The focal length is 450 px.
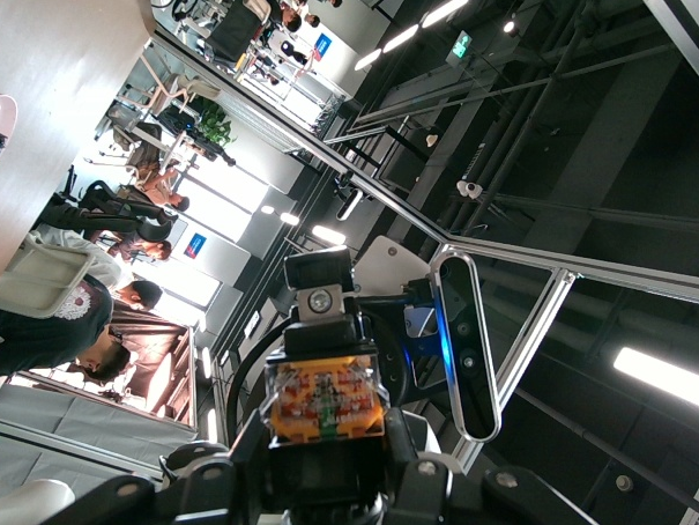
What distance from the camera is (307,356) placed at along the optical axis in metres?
0.145

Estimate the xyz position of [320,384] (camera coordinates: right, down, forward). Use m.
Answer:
(-0.009, 0.038, 0.140)

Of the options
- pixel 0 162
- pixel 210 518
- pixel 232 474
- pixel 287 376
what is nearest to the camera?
pixel 210 518

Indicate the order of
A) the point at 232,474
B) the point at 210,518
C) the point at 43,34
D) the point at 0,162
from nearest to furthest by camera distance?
the point at 210,518, the point at 232,474, the point at 43,34, the point at 0,162

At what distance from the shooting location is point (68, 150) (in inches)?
47.07

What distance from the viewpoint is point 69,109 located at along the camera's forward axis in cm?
101.8

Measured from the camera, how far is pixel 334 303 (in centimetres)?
16.6

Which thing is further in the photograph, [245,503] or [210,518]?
[245,503]

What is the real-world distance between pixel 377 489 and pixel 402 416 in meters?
0.028

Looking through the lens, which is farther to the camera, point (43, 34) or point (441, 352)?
point (43, 34)

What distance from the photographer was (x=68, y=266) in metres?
2.027

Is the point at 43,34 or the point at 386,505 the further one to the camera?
the point at 43,34

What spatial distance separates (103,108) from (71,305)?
112.6 cm

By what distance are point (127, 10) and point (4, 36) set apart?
0.486m

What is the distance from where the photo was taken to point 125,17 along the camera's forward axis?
40.18 inches

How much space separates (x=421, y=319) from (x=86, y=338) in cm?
222.7

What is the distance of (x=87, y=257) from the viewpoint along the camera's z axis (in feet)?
6.776

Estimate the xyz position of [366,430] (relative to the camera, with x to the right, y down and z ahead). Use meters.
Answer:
(0.005, 0.050, 0.133)

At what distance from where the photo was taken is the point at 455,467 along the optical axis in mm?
120

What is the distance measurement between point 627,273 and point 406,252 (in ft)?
3.688

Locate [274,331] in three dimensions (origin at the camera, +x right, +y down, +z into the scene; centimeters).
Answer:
(-3.9, 3.5, 23.1)

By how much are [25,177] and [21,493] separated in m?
0.640

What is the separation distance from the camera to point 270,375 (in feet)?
0.459
